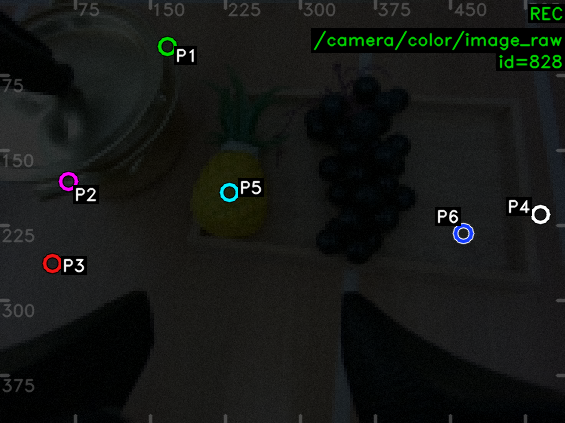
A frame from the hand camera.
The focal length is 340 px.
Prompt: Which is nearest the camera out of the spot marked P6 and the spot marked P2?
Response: spot marked P2

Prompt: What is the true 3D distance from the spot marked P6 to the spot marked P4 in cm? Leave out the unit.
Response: 6.8

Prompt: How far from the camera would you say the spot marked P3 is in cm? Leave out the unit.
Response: 31.1

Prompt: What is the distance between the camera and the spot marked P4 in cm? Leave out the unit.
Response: 27.4

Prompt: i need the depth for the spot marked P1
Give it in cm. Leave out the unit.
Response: 28.9

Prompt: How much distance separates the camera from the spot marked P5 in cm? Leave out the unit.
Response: 24.1

